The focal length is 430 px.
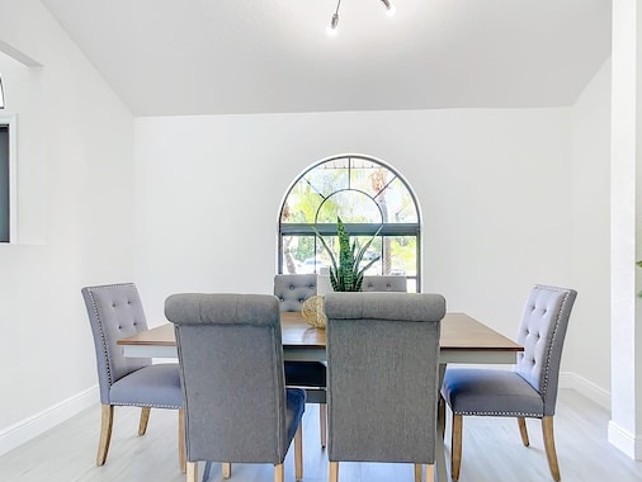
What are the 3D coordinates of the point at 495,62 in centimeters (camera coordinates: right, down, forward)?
(132, -135, 336)

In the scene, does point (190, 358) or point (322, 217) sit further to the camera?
point (322, 217)

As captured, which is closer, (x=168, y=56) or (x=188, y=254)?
(x=168, y=56)

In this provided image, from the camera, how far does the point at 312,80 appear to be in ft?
11.7

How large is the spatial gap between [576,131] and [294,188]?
8.09 feet

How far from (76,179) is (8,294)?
3.34ft

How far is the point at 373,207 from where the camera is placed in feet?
13.1

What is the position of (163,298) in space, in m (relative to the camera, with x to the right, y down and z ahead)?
(-1.47, 0.54, 3.95)

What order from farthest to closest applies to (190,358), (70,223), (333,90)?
1. (333,90)
2. (70,223)
3. (190,358)

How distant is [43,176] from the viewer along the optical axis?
2.87 metres

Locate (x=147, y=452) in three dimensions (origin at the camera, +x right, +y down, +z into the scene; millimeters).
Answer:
(-1009, 1231, 2419)

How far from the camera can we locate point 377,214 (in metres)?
4.00

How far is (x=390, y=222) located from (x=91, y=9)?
2786 millimetres

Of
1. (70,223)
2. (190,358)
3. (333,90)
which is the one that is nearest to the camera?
(190,358)

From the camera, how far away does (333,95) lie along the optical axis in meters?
3.73

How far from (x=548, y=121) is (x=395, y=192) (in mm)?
1420

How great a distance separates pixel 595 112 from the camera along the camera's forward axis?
346 cm

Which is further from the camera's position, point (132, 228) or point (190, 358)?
point (132, 228)

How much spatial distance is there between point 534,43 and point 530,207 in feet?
4.28

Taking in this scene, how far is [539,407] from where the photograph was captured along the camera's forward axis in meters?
2.01

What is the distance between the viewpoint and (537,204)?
12.4 ft

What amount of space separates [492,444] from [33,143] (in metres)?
3.51

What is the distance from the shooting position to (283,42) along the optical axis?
10.5 feet
